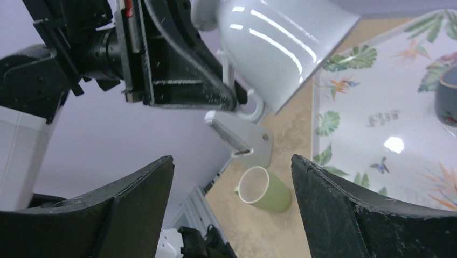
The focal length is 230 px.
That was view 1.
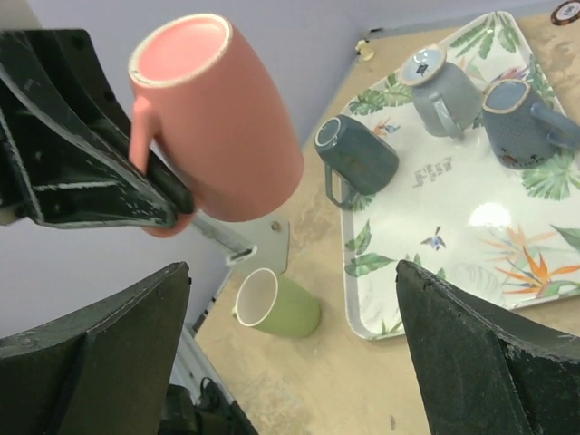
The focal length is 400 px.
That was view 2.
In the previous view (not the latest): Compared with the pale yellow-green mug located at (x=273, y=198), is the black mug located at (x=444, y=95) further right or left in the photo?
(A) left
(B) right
(B)
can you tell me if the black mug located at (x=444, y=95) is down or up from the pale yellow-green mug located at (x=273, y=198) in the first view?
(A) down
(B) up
(B)
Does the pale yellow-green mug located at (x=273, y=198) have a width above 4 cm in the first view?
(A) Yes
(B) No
(A)
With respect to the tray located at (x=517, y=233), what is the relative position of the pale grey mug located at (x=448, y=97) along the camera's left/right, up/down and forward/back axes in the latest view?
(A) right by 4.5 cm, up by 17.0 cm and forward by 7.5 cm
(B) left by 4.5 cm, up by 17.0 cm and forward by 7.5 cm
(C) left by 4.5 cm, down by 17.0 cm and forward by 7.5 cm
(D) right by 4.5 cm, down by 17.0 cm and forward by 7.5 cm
(B)
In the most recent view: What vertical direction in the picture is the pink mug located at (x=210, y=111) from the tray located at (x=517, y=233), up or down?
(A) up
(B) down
(A)
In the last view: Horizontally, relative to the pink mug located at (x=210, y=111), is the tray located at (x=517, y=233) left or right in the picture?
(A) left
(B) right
(B)
